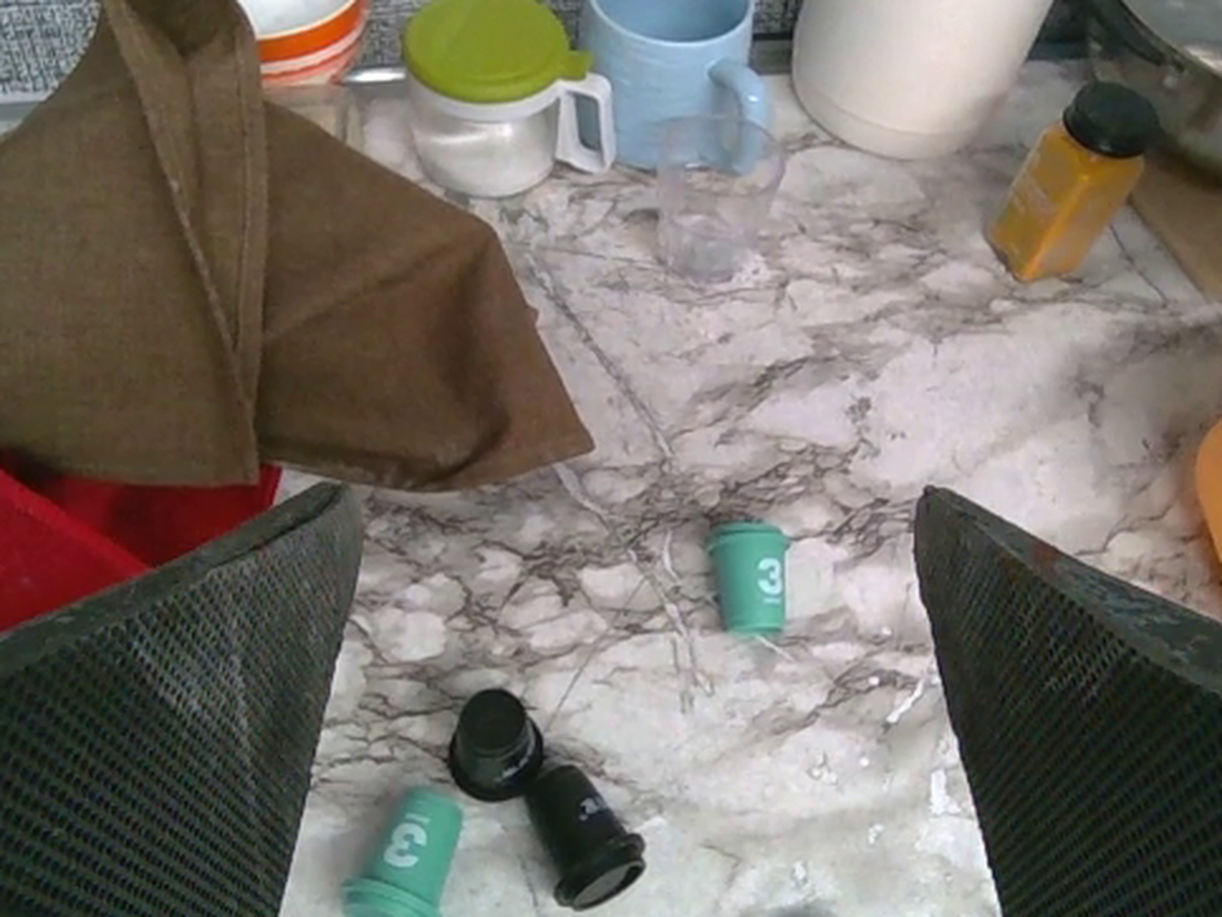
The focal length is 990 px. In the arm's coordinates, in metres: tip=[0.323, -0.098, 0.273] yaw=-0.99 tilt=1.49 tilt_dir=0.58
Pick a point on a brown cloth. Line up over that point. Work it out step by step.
Brown cloth: at (175, 289)
Where the gripper would land: (549, 834)
Offset right in the picture ≈ -0.168 m
Offset up in the picture ≈ 0.196 m
Picture right, in the arm's axes = (cos(yaw), sin(yaw)) = (cos(-0.99), sin(-0.99)) = (0.549, -0.836)
Picture up, in the arm's axes = (-sin(yaw), cos(yaw)) = (0.836, 0.549)
Move = offset right × picture right + offset up × picture up = -0.168 × (0.549, -0.836) + 0.196 × (0.836, 0.549) = (0.072, 0.248) m
Target = tip + move = (0.323, -0.098) + (0.072, 0.248) = (0.395, 0.150) m
Distance to move = √(0.072² + 0.248²) = 0.258 m
Lined up before moving (within 0.02 m)? 0.258 ≥ 0.02, so no
